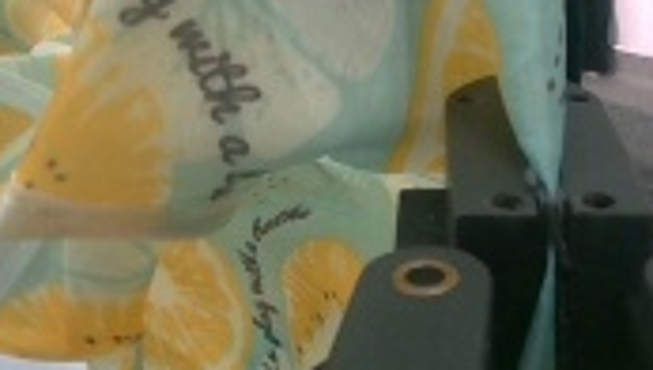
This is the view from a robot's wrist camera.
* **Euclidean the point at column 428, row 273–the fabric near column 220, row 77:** 49 mm.
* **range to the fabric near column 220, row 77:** 110 mm.
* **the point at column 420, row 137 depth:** 111 mm.
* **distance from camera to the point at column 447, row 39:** 99 mm.
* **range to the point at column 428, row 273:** 72 mm.
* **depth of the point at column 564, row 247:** 78 mm.
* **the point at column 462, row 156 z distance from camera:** 87 mm.
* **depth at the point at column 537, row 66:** 87 mm.
